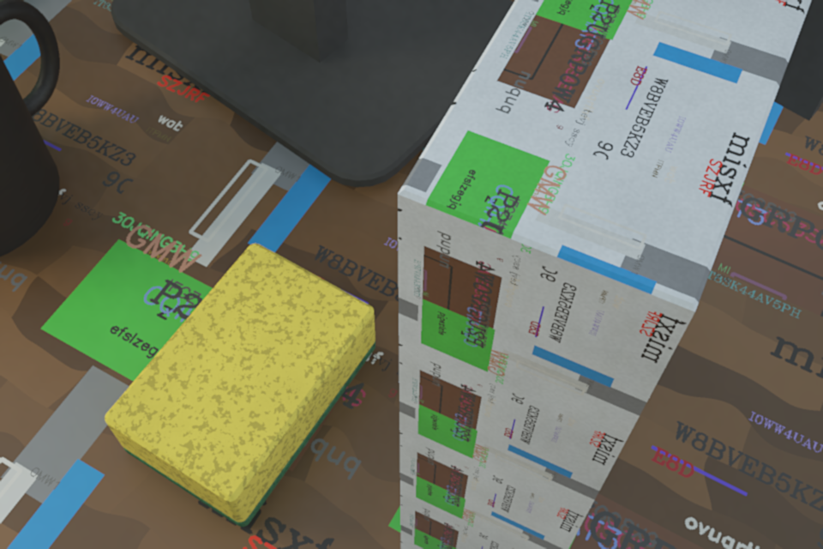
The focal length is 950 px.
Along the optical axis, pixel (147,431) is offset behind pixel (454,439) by 16.3cm.
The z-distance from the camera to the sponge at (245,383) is 41.6cm.
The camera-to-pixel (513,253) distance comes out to 16.2cm.
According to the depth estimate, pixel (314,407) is 42.5cm from the camera.
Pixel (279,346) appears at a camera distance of 42.6cm.
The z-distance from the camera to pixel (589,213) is 16.0cm.
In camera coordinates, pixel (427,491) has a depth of 28.4cm.
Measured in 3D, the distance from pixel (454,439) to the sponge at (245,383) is 19.4cm.
